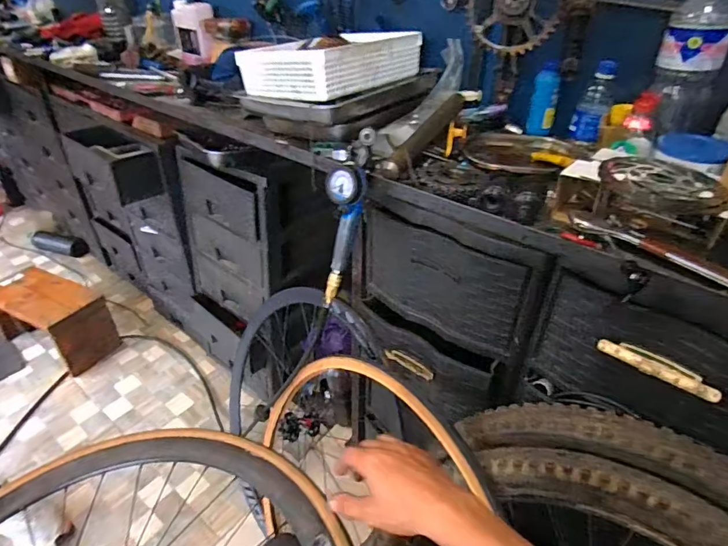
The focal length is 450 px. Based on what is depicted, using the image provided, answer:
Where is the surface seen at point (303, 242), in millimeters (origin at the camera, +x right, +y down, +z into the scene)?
(-158, -80, 1175)

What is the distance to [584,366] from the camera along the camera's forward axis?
673 millimetres

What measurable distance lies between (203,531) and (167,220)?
84.5 centimetres

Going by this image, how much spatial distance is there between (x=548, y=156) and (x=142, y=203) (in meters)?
1.19

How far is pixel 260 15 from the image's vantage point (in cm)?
121.5

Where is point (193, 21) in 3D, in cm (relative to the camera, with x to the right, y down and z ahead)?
(-49.8, -73.7, 132.7)

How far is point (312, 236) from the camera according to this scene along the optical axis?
3.882 ft

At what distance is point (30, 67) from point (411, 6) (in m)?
1.34

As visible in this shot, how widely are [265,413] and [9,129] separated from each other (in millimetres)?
1902

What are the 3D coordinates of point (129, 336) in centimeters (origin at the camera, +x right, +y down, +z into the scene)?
(-85.6, 23.3, 165.0)

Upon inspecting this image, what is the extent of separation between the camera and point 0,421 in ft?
4.40

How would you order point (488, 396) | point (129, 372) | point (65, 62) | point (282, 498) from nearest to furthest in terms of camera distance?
point (282, 498)
point (488, 396)
point (65, 62)
point (129, 372)

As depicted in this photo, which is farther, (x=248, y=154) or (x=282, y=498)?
(x=248, y=154)

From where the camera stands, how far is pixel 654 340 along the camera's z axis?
1.900ft

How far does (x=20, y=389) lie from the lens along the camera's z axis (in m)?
1.42

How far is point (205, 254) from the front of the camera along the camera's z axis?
51.68 inches

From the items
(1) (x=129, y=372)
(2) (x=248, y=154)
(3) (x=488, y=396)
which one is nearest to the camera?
(3) (x=488, y=396)

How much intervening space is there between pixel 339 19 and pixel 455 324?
0.80 meters

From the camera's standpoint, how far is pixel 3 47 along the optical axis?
5.013ft

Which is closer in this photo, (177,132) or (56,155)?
(177,132)

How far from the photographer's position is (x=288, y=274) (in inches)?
46.89

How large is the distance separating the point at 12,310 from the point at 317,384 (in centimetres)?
101.7

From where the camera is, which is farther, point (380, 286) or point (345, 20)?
point (345, 20)
